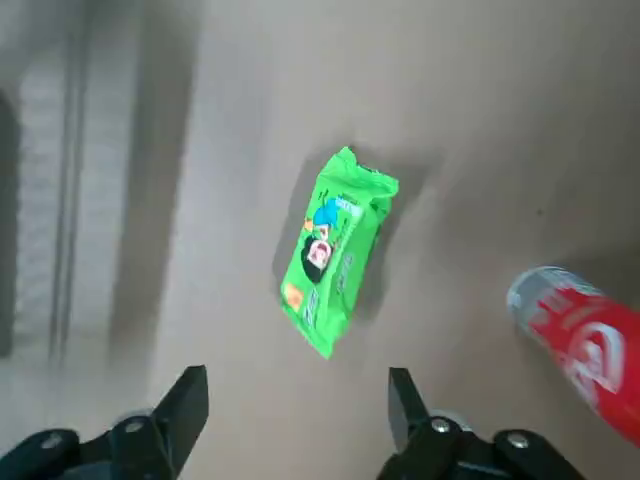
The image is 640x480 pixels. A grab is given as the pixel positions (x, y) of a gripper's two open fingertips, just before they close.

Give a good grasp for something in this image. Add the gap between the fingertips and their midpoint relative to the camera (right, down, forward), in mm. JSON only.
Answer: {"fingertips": [[275, 251], [377, 292]], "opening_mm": 75, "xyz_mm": [4, 21, 266]}

